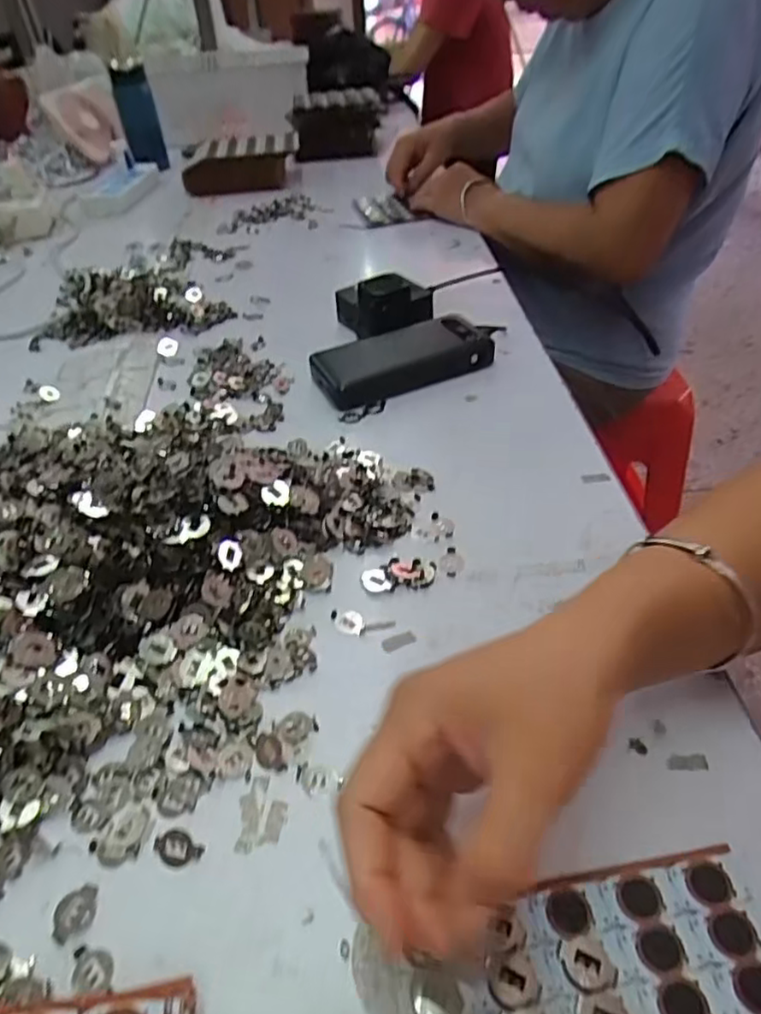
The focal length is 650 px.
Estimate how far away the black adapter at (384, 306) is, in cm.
64.4
